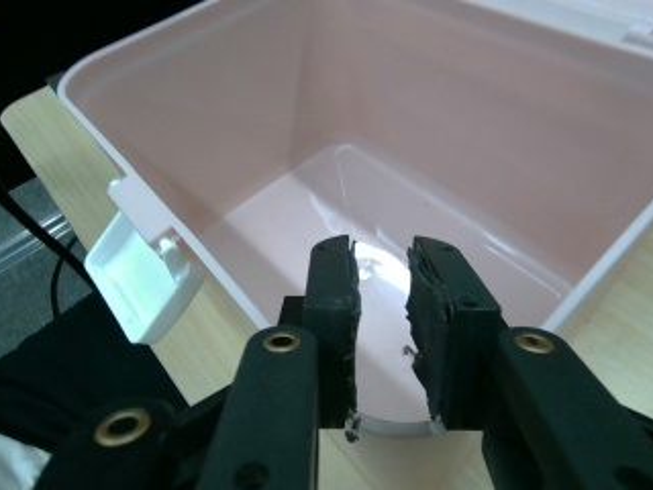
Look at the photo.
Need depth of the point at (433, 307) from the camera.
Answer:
The camera is separated from the point at (433, 307) by 81 mm.
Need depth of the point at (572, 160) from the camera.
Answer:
The camera is separated from the point at (572, 160) by 191 mm.
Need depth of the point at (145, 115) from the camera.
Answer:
The camera is separated from the point at (145, 115) by 230 mm.
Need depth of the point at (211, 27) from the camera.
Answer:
The camera is separated from the point at (211, 27) by 227 mm.
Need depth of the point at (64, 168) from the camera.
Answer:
The camera is separated from the point at (64, 168) by 369 mm.
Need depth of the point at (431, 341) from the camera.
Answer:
The camera is separated from the point at (431, 341) by 82 mm.
